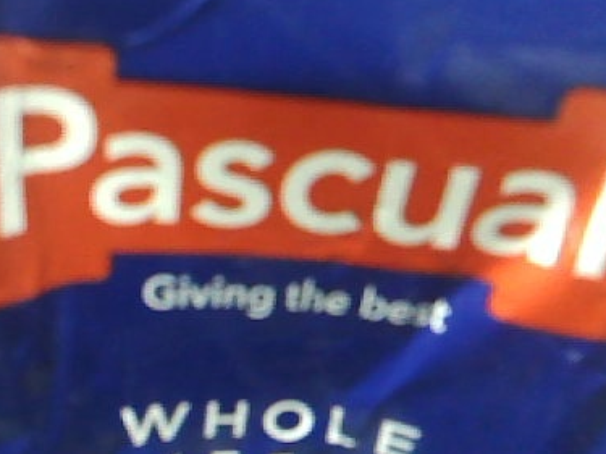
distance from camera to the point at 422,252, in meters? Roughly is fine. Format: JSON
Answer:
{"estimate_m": 0.06}
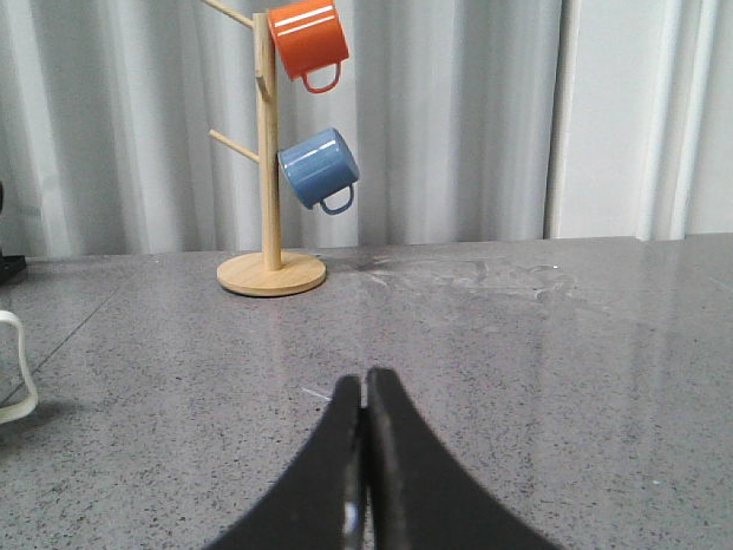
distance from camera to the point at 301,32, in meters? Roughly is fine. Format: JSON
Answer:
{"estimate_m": 0.51}
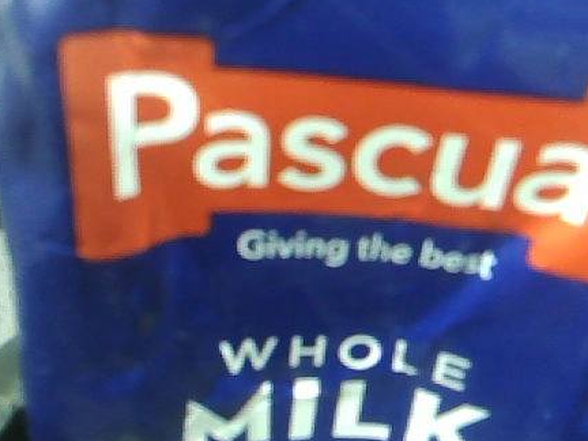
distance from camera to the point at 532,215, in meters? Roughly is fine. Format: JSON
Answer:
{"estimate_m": 0.06}
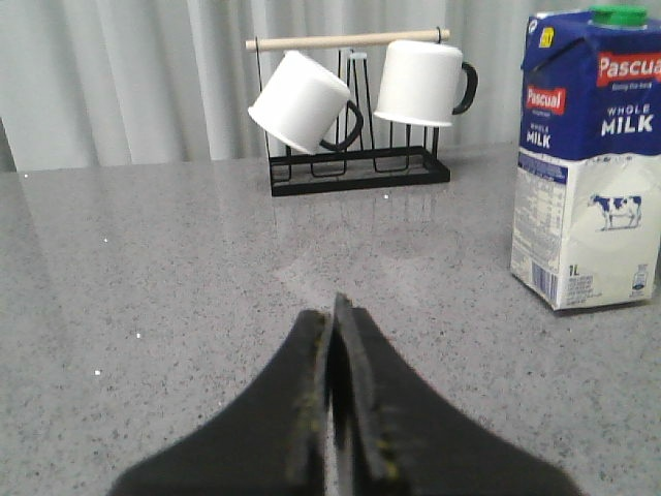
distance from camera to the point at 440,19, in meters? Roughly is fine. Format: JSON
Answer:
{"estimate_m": 0.68}
